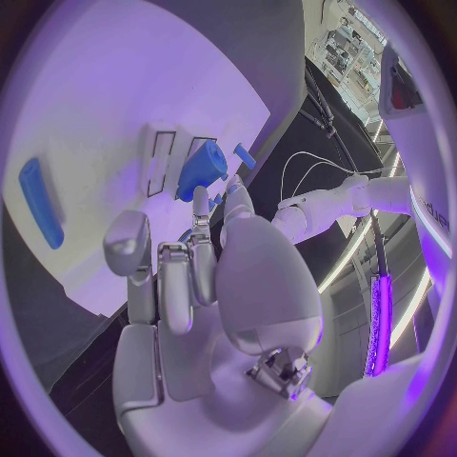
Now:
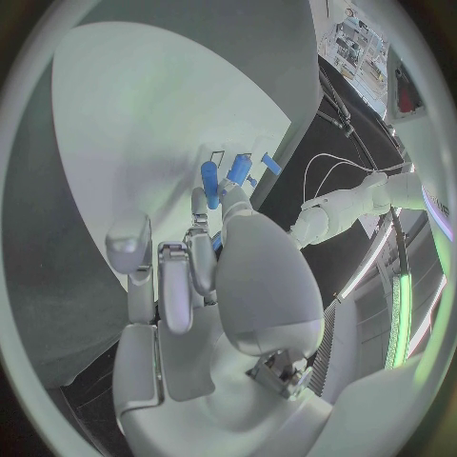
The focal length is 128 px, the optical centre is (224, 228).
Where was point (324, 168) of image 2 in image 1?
[303, 166]
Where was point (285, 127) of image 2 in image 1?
[264, 118]
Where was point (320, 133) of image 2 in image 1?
[301, 132]
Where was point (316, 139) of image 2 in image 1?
[296, 137]
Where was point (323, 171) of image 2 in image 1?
[302, 170]
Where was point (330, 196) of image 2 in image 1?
[309, 196]
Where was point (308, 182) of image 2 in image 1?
[286, 180]
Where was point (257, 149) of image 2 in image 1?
[227, 136]
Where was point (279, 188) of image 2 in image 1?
[256, 184]
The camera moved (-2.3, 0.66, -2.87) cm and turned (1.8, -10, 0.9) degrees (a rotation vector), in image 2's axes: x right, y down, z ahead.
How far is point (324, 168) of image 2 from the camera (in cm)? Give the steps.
Same point in image 1: (303, 166)
Lens distortion: too large to triangulate
Estimated depth ≈ 55.3 cm
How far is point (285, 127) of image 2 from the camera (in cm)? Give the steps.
Same point in image 1: (264, 118)
Lens distortion: too large to triangulate
Estimated depth ≈ 24.4 cm
